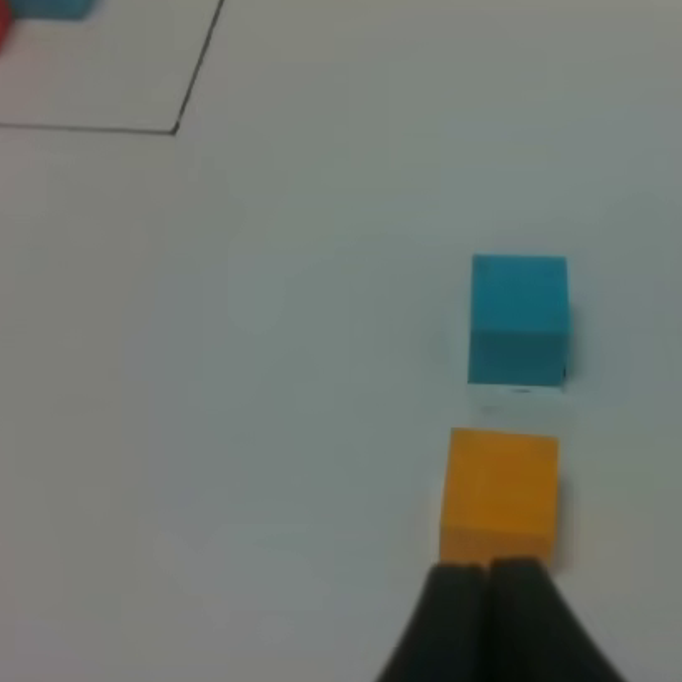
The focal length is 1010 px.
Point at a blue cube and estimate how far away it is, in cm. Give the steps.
Pixel: (519, 311)
Endpoints: (518, 385), (523, 257)
Apparent span = √((523 − 518)² + (385 − 257)²) = 128 px
True span ≈ 5.4 cm
Depth = focal length × true span / apparent span = 1010 × 5.4 / 128 = 42.6 cm
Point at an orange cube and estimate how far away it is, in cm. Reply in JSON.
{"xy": [503, 491], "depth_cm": 36.2}
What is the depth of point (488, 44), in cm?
57.7
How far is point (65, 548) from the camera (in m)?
0.379
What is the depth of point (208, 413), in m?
0.418
